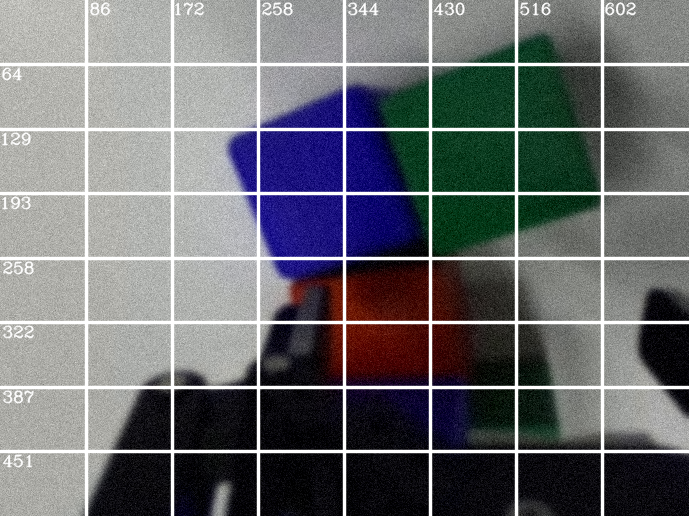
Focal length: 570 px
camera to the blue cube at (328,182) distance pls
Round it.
It's about 7 inches away.
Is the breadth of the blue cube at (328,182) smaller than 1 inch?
No
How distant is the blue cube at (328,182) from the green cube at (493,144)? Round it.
2 inches or so.
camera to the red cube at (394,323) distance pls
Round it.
Close to 7 inches.
